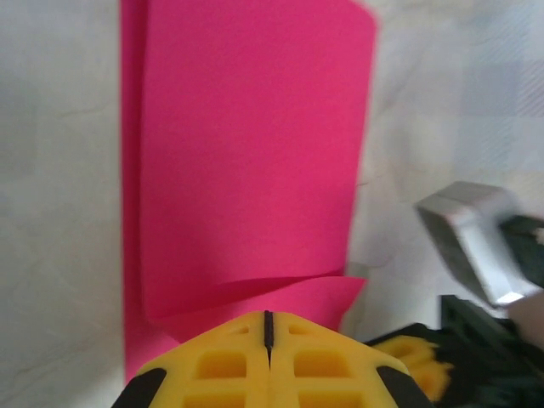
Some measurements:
Q: Find the depth of the paper seen at (246, 153).
A) 217 mm
B) 454 mm
C) 104 mm
A: C
Q: Find the depth of point (99, 115).
A) 112 mm
B) 75 mm
C) 50 mm
A: B
Q: Find the depth of point (496, 366).
A) 121 mm
B) 247 mm
C) 59 mm
A: A
Q: Find the depth of point (252, 236).
A) 175 mm
B) 112 mm
A: B
